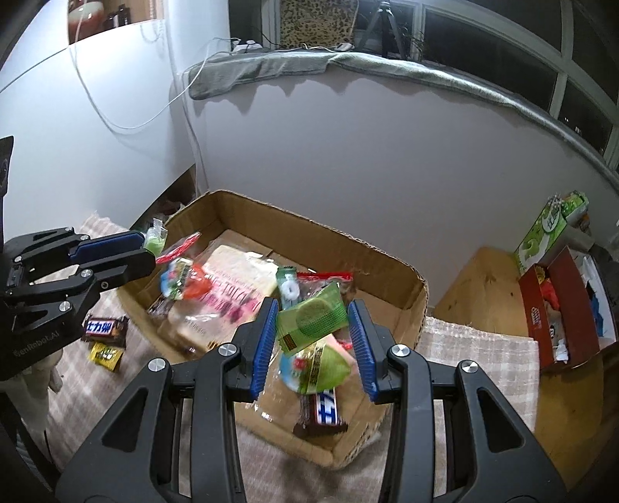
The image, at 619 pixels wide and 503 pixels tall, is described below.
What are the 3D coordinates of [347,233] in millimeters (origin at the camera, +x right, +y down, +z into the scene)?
(117, -35, 732)

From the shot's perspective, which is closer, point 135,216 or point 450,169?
point 450,169

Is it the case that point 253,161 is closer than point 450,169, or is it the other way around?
point 450,169

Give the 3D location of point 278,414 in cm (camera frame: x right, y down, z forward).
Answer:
(-2.6, 14.1, 16.1)

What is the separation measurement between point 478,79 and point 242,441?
1.430 m

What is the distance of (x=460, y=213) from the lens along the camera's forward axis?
1.818ft

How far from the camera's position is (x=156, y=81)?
16.83 inches

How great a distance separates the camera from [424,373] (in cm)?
6.4

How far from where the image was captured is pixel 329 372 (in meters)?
0.152

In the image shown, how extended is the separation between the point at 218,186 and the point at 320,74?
1.655ft

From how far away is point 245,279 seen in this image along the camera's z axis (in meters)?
0.209

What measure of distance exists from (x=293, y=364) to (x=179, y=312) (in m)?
0.112

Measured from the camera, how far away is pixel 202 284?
0.625 ft

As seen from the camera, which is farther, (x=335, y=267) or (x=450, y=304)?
(x=450, y=304)

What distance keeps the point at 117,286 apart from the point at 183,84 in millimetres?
660

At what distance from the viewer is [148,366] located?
6.0 cm

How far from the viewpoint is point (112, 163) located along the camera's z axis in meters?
0.401

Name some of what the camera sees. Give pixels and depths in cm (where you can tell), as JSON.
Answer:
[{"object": "red carton", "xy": [557, 310]}, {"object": "cardboard box", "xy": [410, 286], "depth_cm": 20.0}, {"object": "green wafer packet", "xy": [313, 317], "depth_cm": 11.7}, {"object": "wooden tabletop", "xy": [476, 294], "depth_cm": 55.8}, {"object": "checked cloth", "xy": [480, 348], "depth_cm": 18.8}, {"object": "brown chocolate bar", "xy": [105, 329]}]
